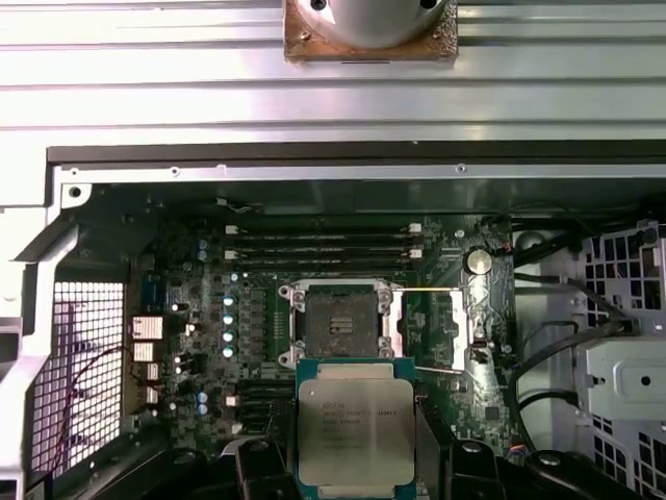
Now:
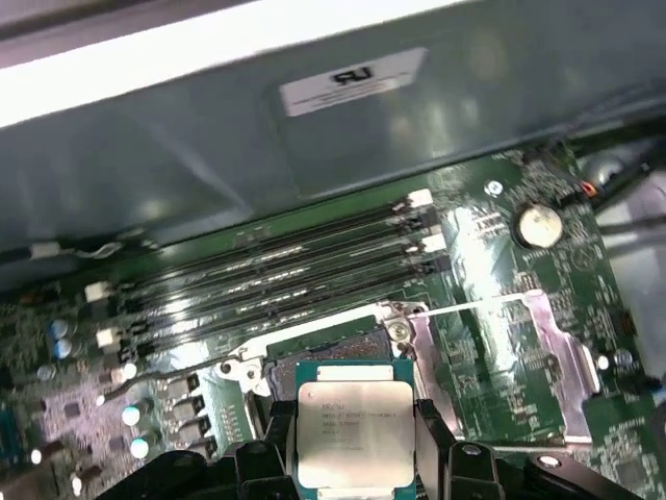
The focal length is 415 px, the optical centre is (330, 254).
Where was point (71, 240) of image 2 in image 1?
[230, 200]
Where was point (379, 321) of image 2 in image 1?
[375, 289]
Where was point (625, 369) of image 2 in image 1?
[507, 356]
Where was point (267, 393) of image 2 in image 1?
[304, 311]
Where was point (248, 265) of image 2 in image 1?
[312, 238]
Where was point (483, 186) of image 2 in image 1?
[454, 231]
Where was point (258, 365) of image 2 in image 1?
[303, 294]
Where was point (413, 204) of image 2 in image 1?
[411, 230]
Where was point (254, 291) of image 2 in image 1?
[311, 253]
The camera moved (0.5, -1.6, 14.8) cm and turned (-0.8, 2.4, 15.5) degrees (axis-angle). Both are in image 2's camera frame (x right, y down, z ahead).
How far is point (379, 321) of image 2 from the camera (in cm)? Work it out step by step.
In image 1: (375, 289)
Lens distortion: small
With the camera's turn undone = (375, 289) rotated by (0.8, -2.4, -15.5) degrees = (365, 272)
Disparity in y = 272 - 321 = -49 px
Pixels from centre = 272 - 254 = 18 px
Depth = (focal length × move down - pixels from centre × move ahead) / disparity = (415 × (-1.6) - 18 × 14.8) / (-49) = (-664 - 266.4) / (-49) = -930.4 / (-49) = 19.0 cm
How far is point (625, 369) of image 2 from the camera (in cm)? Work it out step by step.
In image 1: (507, 356)
Lens distortion: small
With the camera's turn undone = (507, 356) rotated by (0.8, -2.4, -15.5) degrees = (506, 301)
Disparity in x = 506 - 625 = -119 px
Pixels from centre = 506 - 330 = 176 px
Depth = (focal length × move right - pixels from centre × move ahead) / disparity = (415 × 0.5 - 176 × 14.8) / (-119) = (207.5 - 2604.8) / (-119) = -2397.3 / (-119) = 20.1 cm
